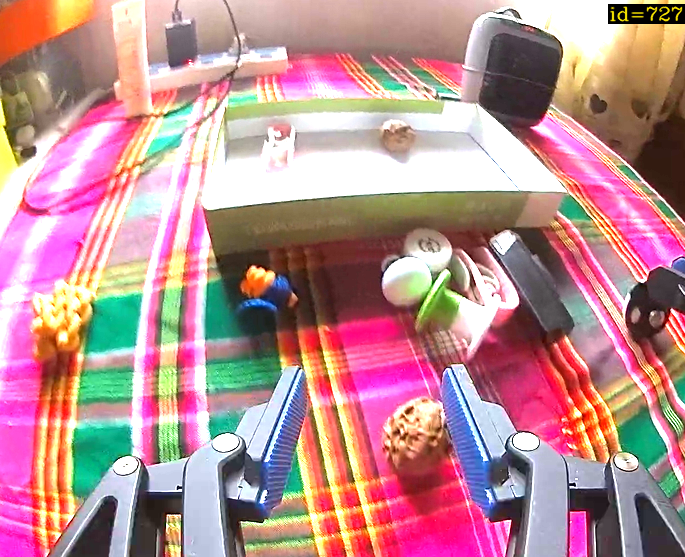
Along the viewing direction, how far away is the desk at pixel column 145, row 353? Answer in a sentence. It's about 0.156 meters away.
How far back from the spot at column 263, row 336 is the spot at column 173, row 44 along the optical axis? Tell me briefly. Roughly 0.201 meters farther from the camera.
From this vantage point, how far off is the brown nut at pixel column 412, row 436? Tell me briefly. Approximately 0.115 meters.
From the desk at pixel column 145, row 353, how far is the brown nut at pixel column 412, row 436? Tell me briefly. Around 0.133 meters.
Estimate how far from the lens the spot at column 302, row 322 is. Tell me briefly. Approximately 0.174 meters.
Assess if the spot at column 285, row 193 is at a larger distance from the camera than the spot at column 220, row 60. nope
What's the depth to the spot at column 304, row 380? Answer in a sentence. The depth is 0.116 meters.
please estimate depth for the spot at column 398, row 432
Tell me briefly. Approximately 0.120 meters.
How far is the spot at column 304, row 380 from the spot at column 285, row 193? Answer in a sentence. My estimate is 0.157 meters.
